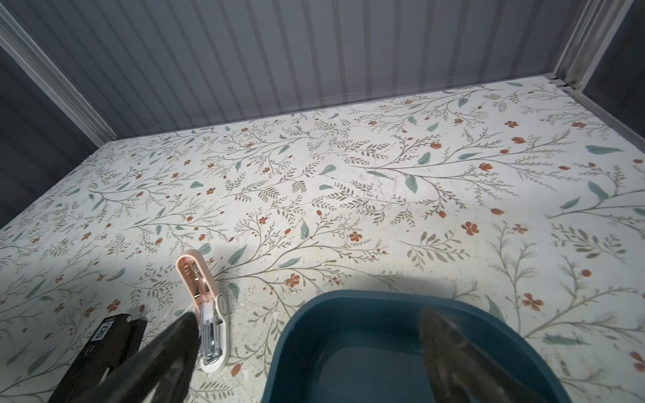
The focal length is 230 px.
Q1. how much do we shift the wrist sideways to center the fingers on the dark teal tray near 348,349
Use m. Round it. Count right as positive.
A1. 0.04

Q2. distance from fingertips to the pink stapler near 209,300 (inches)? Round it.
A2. 8

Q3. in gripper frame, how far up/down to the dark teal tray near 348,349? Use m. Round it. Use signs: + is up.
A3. -0.12

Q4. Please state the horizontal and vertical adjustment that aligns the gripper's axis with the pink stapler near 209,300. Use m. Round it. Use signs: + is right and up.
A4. [-0.11, -0.12]

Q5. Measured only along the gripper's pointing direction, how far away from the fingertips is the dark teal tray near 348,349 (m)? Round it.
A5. 0.06

